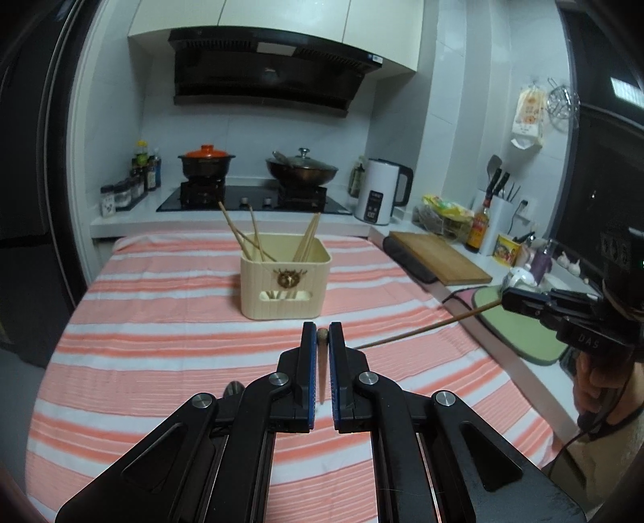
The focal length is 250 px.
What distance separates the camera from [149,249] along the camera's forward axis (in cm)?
59.0

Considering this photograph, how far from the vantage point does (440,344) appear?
45.4 cm

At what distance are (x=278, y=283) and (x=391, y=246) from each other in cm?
46.7

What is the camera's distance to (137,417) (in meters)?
0.219

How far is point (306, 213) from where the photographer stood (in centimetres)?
89.8

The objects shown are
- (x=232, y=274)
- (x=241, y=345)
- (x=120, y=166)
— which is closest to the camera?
(x=241, y=345)

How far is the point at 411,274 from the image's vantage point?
0.673m

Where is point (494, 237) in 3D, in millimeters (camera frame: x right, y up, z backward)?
(707, 113, -817)

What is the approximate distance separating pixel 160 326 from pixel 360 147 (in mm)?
1347

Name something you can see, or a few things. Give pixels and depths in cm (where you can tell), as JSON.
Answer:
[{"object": "wooden chopstick", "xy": [322, 362]}, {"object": "cream utensil holder", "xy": [286, 278], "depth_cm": 41.9}]

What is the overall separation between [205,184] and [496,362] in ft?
3.665

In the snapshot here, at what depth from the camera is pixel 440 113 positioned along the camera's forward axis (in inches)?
32.96

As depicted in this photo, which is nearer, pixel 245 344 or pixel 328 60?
pixel 245 344

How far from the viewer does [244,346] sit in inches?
15.14

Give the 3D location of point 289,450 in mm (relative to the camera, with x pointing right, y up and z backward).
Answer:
(-37, -227, -243)

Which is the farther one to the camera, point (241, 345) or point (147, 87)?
point (147, 87)

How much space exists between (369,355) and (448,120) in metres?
1.049

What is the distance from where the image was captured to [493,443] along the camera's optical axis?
4.1cm
